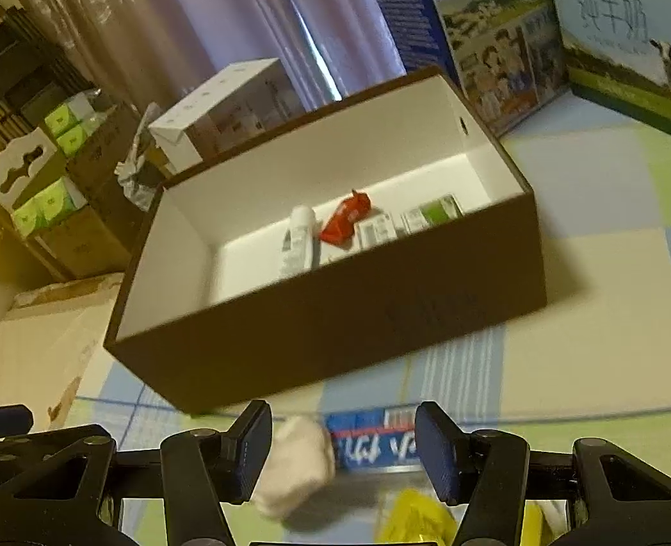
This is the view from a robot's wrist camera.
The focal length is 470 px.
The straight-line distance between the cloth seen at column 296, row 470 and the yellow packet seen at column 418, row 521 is 3 inches.
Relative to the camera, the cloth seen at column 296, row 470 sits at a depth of 11 inches.
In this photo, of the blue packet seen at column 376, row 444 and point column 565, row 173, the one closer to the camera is the blue packet seen at column 376, row 444.
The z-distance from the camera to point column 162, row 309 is 18 inches.
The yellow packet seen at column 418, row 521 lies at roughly 11 inches from the camera.
